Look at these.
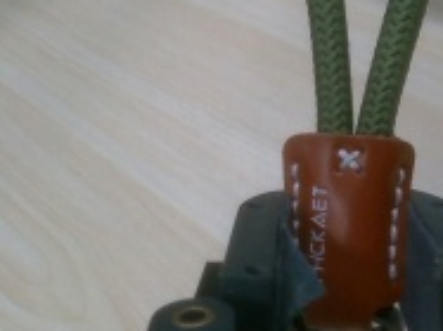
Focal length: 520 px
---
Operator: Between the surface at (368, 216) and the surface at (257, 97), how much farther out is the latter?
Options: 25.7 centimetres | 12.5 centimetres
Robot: 12.5 centimetres
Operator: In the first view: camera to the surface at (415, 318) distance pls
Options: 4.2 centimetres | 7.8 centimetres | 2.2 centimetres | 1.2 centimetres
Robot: 7.8 centimetres
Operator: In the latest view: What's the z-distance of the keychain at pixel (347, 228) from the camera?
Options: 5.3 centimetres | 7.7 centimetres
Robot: 7.7 centimetres
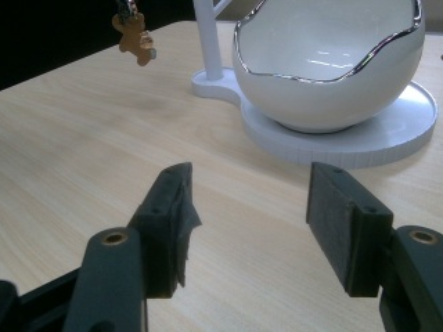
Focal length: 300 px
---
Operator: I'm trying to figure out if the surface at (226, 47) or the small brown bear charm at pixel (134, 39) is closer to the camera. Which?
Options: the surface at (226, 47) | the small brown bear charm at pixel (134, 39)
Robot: the small brown bear charm at pixel (134, 39)
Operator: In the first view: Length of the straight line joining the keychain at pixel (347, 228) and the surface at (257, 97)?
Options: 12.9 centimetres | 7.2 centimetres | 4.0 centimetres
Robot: 12.9 centimetres
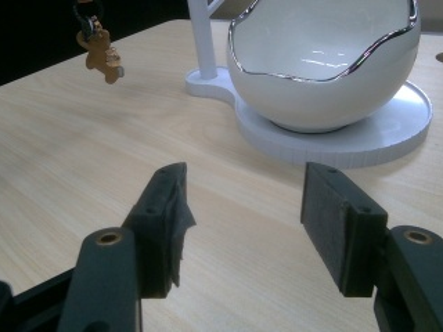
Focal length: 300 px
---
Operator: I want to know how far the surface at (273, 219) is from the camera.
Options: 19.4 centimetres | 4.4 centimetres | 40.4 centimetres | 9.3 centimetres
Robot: 19.4 centimetres
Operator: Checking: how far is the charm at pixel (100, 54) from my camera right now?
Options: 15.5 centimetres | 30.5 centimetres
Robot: 30.5 centimetres
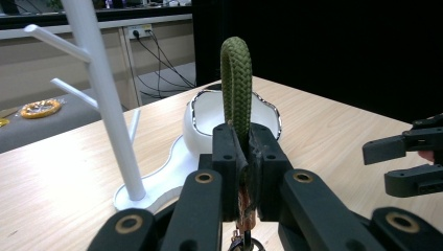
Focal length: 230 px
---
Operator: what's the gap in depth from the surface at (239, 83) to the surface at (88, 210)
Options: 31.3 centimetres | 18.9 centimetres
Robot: 18.9 centimetres
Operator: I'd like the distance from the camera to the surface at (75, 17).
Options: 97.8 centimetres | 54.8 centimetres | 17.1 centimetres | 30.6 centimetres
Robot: 17.1 centimetres
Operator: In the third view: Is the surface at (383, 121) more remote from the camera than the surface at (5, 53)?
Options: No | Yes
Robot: No
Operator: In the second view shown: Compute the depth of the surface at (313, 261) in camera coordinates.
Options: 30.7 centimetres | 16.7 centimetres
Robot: 16.7 centimetres
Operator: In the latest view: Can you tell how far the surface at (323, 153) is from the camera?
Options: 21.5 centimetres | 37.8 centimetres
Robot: 37.8 centimetres
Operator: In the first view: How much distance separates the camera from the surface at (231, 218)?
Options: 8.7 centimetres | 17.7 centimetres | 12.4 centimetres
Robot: 17.7 centimetres
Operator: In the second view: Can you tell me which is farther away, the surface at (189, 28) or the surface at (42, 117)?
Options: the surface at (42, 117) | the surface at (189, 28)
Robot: the surface at (189, 28)
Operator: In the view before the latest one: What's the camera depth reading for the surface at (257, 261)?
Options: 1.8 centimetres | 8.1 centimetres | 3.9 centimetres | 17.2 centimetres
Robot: 17.2 centimetres
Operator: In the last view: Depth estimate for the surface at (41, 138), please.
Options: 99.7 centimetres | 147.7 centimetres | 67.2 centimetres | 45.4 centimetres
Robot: 147.7 centimetres
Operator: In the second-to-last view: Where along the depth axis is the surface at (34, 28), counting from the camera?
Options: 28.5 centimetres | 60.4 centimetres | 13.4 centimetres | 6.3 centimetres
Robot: 60.4 centimetres
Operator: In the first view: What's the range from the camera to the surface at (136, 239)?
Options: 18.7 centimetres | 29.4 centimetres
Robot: 18.7 centimetres
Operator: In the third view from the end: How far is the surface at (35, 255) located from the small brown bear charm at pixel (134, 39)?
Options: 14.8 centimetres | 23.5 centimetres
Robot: 23.5 centimetres
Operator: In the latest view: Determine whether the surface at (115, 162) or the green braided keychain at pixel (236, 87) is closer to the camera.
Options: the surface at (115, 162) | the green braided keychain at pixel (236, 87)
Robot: the green braided keychain at pixel (236, 87)
